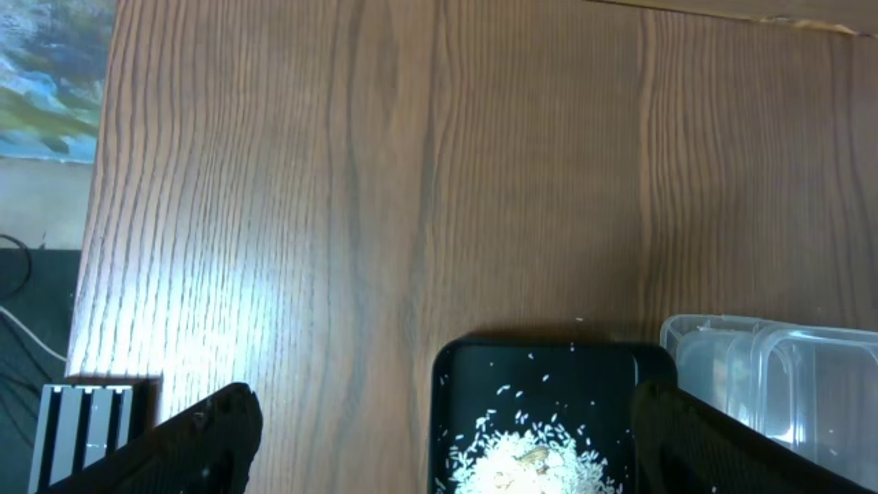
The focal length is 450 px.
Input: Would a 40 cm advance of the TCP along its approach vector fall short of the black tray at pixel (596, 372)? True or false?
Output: False.
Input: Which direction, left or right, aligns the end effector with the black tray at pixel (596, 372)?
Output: Right.
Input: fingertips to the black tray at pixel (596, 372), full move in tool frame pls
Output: Right: 12.8 cm / down: 18.3 cm / forward: 21.6 cm.
